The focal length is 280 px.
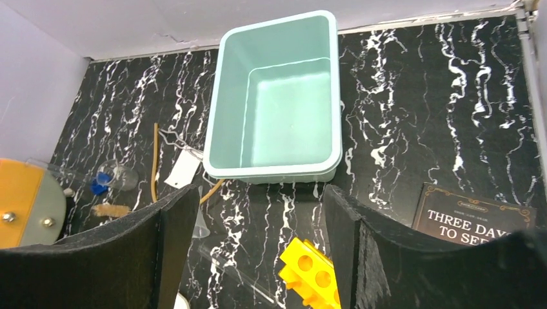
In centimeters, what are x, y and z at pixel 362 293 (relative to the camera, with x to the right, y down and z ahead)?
(2.7, 4.2, 8.7)

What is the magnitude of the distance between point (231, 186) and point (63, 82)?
693 mm

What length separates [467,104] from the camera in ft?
1.61

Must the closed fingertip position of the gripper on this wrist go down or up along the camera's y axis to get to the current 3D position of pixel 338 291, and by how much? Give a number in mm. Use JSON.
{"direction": "down", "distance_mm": 39}

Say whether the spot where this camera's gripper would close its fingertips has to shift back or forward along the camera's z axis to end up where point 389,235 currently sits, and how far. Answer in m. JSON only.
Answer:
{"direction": "back", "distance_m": 0.072}

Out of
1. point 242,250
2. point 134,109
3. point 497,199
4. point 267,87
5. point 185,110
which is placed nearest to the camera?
point 497,199

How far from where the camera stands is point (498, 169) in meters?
0.44

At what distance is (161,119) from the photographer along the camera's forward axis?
2.301ft

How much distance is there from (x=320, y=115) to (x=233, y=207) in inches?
10.05

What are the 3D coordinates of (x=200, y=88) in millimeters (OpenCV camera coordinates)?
(-182, -172, 696)

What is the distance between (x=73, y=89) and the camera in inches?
34.76

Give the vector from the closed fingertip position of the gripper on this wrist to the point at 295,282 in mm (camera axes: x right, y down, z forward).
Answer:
(43, 190, 310)

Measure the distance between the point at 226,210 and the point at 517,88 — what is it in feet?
1.86

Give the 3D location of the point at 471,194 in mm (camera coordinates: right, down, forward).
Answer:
(308, 58, 432)

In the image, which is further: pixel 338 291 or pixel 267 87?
pixel 267 87

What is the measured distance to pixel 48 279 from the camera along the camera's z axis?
5.0cm

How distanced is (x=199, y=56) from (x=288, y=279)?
585mm

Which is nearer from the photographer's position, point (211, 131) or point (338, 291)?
point (338, 291)

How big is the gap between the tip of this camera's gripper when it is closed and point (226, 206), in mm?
433

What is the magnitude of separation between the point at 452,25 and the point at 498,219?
383mm

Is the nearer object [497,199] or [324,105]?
[497,199]

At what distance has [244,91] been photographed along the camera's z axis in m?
0.58

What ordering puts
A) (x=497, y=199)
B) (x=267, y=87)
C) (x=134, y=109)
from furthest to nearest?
(x=134, y=109) → (x=267, y=87) → (x=497, y=199)

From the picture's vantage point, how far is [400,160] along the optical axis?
0.49m

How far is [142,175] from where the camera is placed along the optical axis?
2.159ft

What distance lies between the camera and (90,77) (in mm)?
851

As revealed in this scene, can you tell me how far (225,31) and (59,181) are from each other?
59.1 centimetres
